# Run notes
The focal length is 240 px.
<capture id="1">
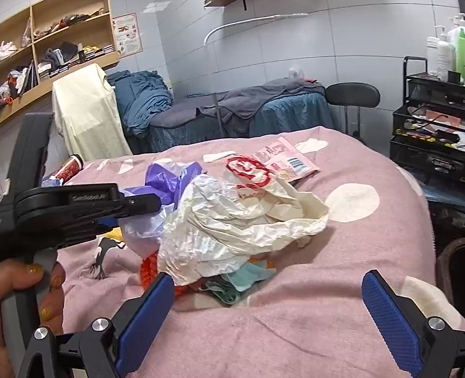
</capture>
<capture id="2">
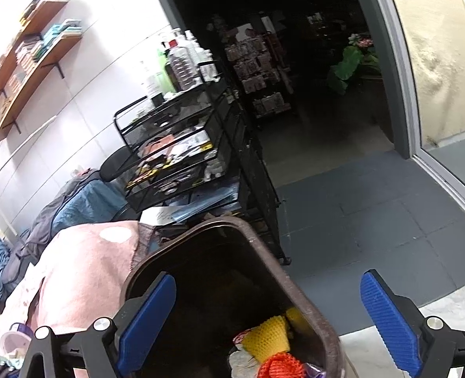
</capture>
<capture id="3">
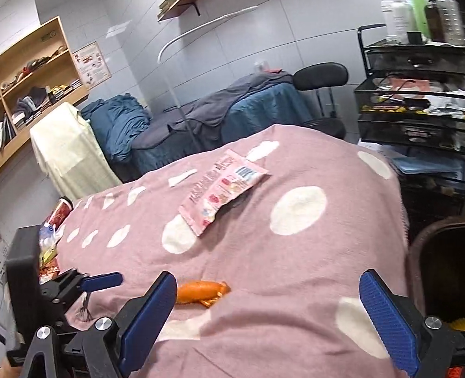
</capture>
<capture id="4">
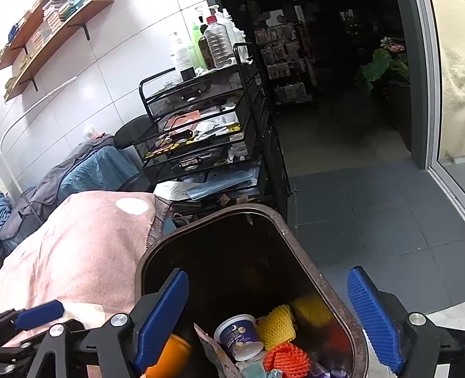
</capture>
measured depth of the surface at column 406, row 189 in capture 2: 104.0 cm.
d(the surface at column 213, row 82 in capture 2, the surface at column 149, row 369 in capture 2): 75.9 cm.
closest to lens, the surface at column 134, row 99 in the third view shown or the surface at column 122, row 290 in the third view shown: The surface at column 122, row 290 in the third view shown.
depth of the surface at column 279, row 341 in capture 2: 36.6 cm.
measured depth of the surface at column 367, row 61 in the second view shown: 150.3 cm.
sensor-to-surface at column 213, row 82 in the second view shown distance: 73.4 cm.
